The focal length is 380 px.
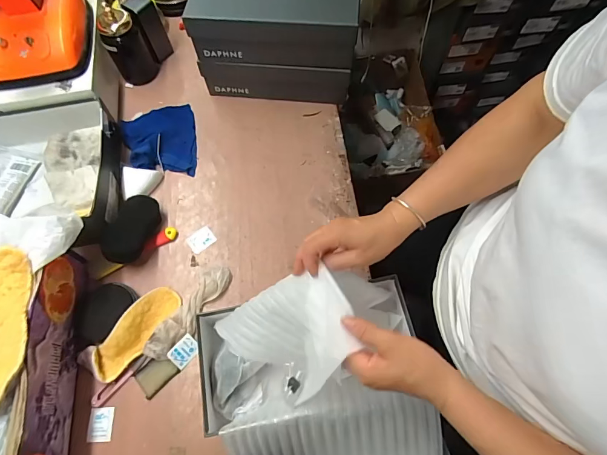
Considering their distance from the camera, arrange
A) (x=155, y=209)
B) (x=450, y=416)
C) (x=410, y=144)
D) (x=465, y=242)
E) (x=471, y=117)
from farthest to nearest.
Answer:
(x=471, y=117) > (x=410, y=144) > (x=155, y=209) > (x=465, y=242) > (x=450, y=416)

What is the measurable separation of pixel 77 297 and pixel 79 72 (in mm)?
412

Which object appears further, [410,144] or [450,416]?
[410,144]

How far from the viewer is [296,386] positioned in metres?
0.486

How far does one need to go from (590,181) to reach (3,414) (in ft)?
2.080

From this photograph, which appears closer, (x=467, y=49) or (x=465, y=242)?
(x=465, y=242)

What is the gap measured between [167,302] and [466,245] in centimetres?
46.4

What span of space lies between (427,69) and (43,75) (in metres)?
1.106

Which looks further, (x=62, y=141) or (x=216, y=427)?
(x=62, y=141)

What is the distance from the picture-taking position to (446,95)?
4.651 feet

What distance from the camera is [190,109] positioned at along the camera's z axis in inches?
30.73

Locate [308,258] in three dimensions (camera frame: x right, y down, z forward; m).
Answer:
(0.005, 0.037, 0.455)

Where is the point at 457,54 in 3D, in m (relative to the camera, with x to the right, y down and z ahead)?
(0.507, -0.570, 1.240)

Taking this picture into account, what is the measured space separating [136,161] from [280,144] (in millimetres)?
278

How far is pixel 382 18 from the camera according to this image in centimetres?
105.2

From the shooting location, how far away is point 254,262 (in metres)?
0.660

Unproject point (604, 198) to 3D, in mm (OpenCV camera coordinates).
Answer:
(185, -18, 236)

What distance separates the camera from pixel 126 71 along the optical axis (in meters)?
0.784

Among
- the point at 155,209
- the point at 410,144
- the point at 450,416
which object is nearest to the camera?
the point at 450,416

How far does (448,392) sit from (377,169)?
76.9 cm

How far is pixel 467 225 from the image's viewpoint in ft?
1.502

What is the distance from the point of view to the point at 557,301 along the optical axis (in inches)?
10.39

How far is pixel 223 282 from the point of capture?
0.635 m
